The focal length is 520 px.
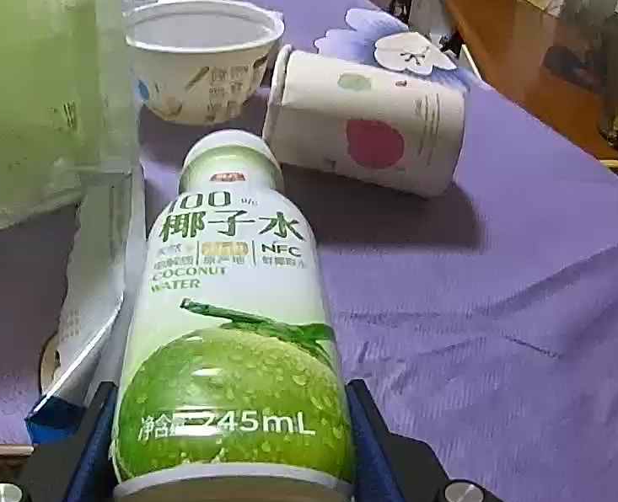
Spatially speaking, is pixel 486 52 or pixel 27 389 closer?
pixel 27 389

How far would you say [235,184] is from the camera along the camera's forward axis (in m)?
0.161

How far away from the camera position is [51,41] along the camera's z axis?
18.1cm

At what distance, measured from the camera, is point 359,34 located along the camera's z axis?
39.8cm

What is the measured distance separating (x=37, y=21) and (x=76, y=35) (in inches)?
0.90

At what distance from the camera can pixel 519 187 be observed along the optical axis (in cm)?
27.5

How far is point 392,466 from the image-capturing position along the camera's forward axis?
0.283 feet

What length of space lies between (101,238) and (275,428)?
4.39 inches

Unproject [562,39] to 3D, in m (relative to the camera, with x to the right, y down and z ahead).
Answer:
(0.735, -0.589, 1.248)

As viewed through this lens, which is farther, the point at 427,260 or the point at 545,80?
the point at 545,80

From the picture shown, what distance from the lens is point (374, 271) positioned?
0.692 ft

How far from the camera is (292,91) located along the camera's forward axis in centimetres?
20.6

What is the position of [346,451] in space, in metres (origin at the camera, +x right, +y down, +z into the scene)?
(0.009, 0.040, 0.099)

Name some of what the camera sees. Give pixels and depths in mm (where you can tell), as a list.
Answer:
- flat wrapper [95,307]: 151 mm
- coconut water bottle [230,264]
- purple cloth [483,323]: 198 mm
- white bowl [205,54]: 237 mm
- tipped paper cup [365,121]: 210 mm

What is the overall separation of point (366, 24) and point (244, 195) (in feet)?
1.042

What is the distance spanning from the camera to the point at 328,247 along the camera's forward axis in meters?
0.218

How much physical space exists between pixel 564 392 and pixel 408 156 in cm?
11.7

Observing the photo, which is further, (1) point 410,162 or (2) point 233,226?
(1) point 410,162
